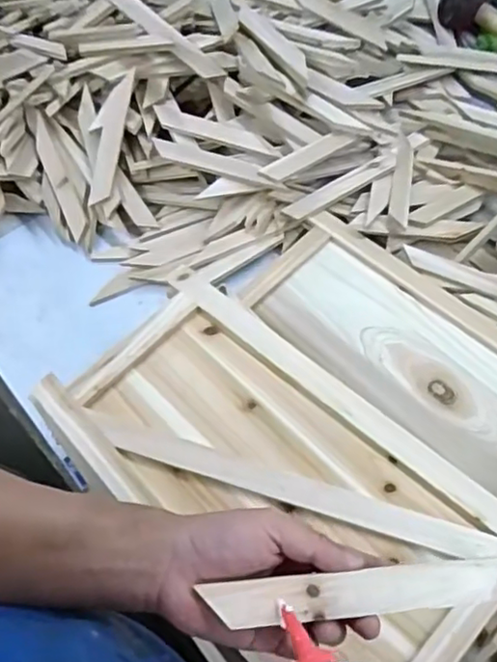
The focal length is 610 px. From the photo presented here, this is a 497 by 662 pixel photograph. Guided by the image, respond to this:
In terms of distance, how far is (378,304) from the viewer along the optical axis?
785 millimetres

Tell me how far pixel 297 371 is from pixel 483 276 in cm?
33.3

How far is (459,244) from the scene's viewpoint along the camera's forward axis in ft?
2.73

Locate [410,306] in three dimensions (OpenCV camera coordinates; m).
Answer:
(0.211, -0.031, 0.781)

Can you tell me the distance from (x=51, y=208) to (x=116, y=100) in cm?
18.2

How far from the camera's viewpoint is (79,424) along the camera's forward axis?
0.60 metres

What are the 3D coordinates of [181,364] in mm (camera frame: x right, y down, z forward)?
(-68, 35, 639)

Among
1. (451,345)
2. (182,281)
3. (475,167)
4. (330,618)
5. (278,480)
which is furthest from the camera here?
(475,167)

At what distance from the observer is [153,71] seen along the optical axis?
87.6 cm

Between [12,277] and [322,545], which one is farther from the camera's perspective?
[12,277]

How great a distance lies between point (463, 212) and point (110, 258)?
0.51 m

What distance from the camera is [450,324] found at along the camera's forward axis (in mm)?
770

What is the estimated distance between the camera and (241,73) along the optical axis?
0.86 m

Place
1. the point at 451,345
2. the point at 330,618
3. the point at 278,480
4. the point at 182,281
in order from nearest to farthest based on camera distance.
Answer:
the point at 330,618
the point at 278,480
the point at 182,281
the point at 451,345

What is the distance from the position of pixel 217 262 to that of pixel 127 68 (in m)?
0.30

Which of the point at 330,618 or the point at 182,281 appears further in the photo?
the point at 182,281

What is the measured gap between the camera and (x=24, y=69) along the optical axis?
949 mm

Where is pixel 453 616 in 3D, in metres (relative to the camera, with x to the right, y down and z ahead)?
(0.170, 0.238, 0.491)

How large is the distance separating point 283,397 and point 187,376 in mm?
101

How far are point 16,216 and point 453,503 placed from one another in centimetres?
73.6

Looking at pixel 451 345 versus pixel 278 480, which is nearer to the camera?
pixel 278 480

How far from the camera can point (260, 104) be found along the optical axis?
0.86 m

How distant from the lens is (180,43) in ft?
2.87
